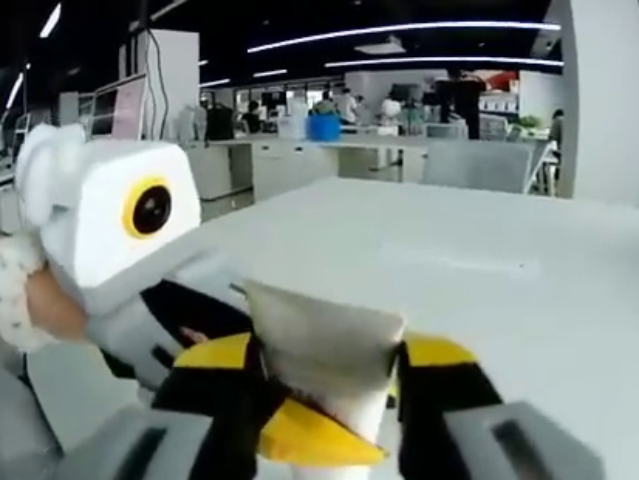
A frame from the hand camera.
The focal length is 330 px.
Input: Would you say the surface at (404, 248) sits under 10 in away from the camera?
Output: No.
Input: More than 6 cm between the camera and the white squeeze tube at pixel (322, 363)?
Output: Yes.
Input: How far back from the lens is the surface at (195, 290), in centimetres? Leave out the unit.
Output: 15.3
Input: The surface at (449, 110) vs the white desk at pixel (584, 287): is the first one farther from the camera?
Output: Yes.
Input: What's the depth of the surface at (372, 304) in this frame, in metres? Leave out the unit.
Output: 0.433
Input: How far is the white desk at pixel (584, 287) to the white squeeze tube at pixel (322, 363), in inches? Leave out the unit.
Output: 19.7
